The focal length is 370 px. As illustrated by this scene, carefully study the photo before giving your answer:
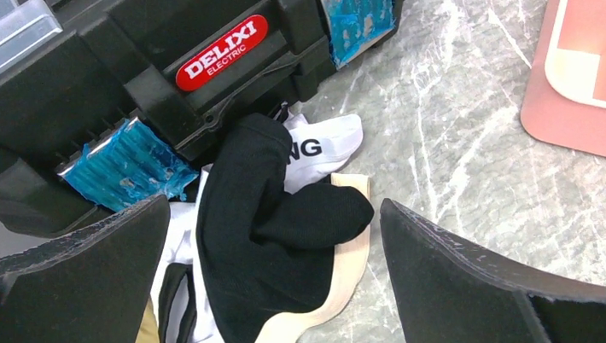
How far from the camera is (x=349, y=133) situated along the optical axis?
0.335 m

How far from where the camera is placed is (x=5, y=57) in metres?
0.196

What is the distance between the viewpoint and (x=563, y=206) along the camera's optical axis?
1.049 ft

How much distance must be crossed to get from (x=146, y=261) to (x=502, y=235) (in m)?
0.297

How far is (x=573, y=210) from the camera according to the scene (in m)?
0.318

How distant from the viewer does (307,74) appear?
0.302m

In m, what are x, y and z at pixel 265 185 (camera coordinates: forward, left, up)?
(0.262, 0.027, -0.010)

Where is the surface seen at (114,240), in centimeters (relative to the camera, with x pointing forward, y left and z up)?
(10.2, 5.3, -1.9)

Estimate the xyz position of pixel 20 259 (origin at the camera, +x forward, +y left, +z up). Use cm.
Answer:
(8.1, 6.4, -2.0)

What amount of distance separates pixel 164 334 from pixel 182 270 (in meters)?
0.051

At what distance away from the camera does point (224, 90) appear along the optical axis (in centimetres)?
27.2

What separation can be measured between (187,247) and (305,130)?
0.150 m

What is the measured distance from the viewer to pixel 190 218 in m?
0.328

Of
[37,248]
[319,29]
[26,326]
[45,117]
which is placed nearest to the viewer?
[26,326]

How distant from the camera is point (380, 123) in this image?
0.376m

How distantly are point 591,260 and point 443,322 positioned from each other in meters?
0.290

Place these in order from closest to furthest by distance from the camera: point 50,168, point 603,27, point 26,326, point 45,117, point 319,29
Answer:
point 26,326 < point 45,117 < point 50,168 < point 319,29 < point 603,27

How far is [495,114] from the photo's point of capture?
1.180 ft

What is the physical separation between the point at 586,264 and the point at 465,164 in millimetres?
119

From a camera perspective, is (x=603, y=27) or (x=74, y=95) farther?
(x=603, y=27)

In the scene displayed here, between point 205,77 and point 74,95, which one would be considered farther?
point 205,77

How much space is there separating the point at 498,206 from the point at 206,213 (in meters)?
0.249
